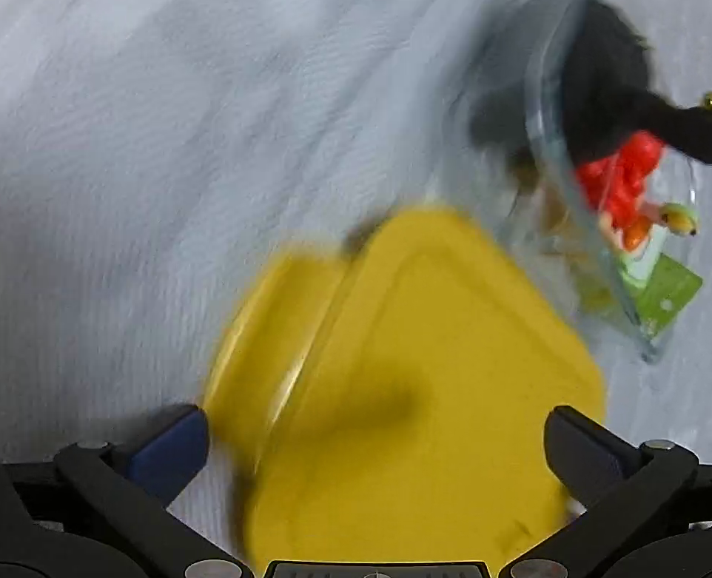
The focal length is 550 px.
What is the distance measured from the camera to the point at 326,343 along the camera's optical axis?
6.44 inches

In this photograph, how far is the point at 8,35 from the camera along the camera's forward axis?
0.340ft

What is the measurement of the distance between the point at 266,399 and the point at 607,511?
0.338ft

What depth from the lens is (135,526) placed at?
0.071 meters

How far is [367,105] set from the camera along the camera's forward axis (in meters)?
0.184

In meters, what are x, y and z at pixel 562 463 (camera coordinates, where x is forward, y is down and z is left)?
(0.128, 0.044, -0.052)

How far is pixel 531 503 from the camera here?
0.253 metres

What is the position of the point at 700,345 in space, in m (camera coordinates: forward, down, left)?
(0.539, 0.066, -0.389)

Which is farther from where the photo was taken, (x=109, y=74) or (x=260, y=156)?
(x=260, y=156)

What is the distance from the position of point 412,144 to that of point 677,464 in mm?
150

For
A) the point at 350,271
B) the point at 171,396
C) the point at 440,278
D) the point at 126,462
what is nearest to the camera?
the point at 126,462

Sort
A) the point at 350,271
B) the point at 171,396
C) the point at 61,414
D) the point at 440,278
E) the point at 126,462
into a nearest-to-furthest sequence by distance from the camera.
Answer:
the point at 126,462 < the point at 61,414 < the point at 171,396 < the point at 350,271 < the point at 440,278

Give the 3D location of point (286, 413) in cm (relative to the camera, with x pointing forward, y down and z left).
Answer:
(15.8, 3.6, 2.0)

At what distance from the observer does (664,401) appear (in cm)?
45.1

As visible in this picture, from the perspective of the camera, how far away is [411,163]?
202 millimetres

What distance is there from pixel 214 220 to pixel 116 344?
4.3cm

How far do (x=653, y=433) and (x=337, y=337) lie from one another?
0.404 metres

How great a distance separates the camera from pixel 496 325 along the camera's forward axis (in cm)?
21.8

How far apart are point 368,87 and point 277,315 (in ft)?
0.281

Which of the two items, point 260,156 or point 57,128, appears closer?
point 57,128

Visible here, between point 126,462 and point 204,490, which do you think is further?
point 204,490

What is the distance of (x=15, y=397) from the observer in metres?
0.114

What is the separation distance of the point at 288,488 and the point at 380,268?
0.248ft
